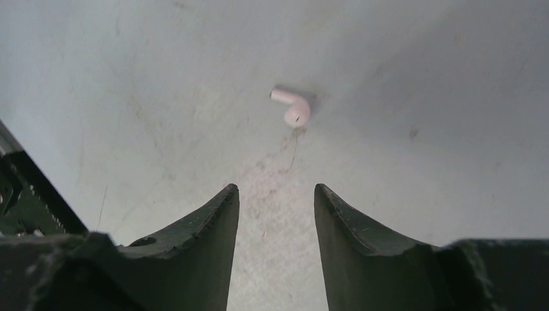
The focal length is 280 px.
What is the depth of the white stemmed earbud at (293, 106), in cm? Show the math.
Actual span: about 2.6 cm
Endpoints: (283, 91), (304, 124)
Span in the image = sqrt((304 - 283)^2 + (124 - 91)^2) = 39 px
Depth = focal length * actual span / span in the image = 280 * 2.6 / 39 = 18.7 cm
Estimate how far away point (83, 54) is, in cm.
24.3
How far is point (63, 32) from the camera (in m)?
0.245
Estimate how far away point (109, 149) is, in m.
0.263
